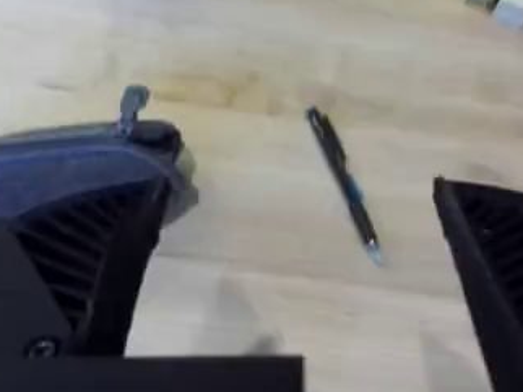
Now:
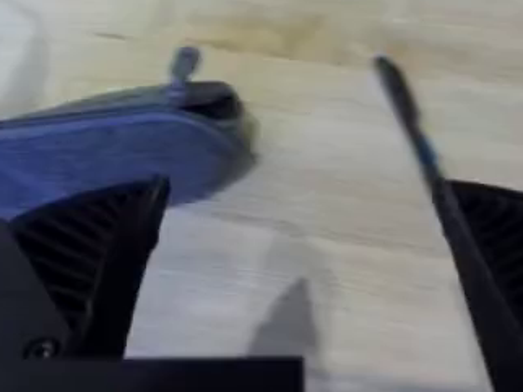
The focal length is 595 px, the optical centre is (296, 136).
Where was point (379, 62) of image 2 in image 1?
[310, 113]
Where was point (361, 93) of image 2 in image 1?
[295, 140]
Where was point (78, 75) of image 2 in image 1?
[24, 122]
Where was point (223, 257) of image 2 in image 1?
[163, 292]
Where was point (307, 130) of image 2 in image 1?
[245, 173]
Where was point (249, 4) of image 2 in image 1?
[191, 60]
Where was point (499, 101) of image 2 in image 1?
[418, 148]
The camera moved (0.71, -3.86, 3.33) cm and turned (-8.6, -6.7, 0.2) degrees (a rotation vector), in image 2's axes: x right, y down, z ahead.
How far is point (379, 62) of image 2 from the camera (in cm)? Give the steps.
Match in image 1: (310, 113)
Lens distortion: small
Corrected for the turn = (310, 113) rotated by (8.6, 6.7, -0.2) degrees = (381, 21)
Shift in y = 21 - 62 = -41 px
Pixels from centre = 21 - 136 = -115 px
Depth = (focal length · move down - pixels from centre · move ahead) / shift = (595 · (-3.86) - (-115) · 3.33) / (-41) = (-2296.7 - (-382.95)) / (-41) = -1913.75 / (-41) = 46.7 cm
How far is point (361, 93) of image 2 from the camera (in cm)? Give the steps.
Match in image 1: (295, 140)
Lens distortion: small
Corrected for the turn = (295, 140) rotated by (8.6, 6.7, -0.2) degrees = (365, 50)
Shift in y = 50 - 93 = -43 px
Pixels from centre = 50 - 136 = -86 px
Depth = (focal length · move down - pixels from centre · move ahead) / shift = (595 · (-3.86) - (-86) · 3.33) / (-43) = (-2296.7 - (-286.38)) / (-43) = -2010.32 / (-43) = 46.8 cm
